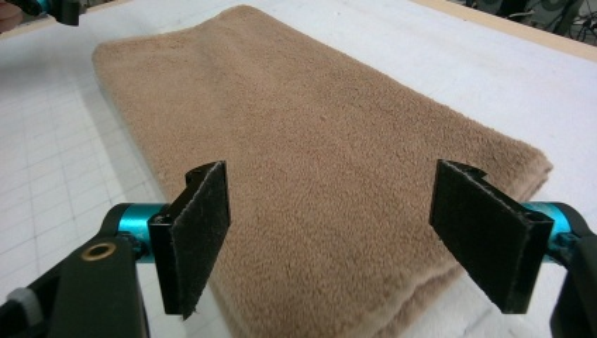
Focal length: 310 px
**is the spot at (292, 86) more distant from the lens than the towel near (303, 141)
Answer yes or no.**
yes

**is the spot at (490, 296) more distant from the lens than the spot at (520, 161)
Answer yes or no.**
no

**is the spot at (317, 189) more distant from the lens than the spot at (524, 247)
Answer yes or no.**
yes

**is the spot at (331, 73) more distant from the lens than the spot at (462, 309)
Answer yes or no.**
yes

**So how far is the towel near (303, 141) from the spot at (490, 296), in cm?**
14.1

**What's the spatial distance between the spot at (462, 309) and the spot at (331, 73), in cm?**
18.2

